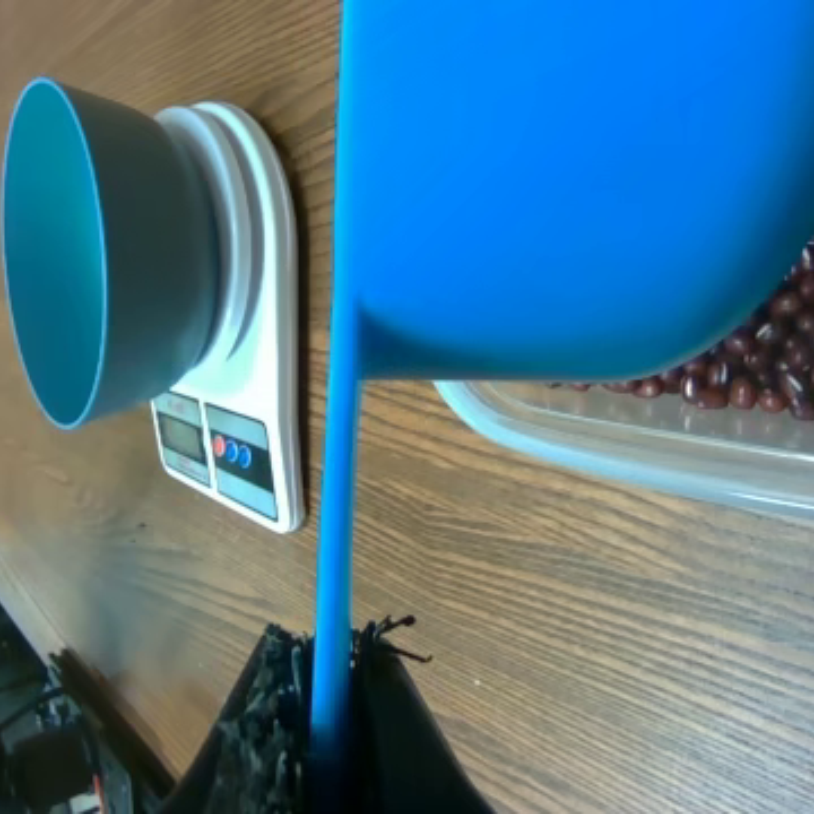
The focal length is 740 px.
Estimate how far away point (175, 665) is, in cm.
55.3
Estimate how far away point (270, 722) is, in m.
0.067
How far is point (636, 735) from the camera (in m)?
0.244
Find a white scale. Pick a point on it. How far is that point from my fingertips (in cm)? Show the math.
Where the fingertips would meet: pixel (344, 673), depth ≈ 9.5 cm
White scale: pixel (224, 417), depth ≈ 40.2 cm
Ahead = object depth - fingertip depth = 40.2 - 9.5 = 30.7 cm
Right of the fingertips ≈ -6.6 cm
Down from the fingertips ≈ -2.8 cm
Distance = sqrt(ahead^2 + right^2 + down^2) = sqrt(30.7^2 + (-6.6)^2 + (-2.8)^2) = 31.5 cm
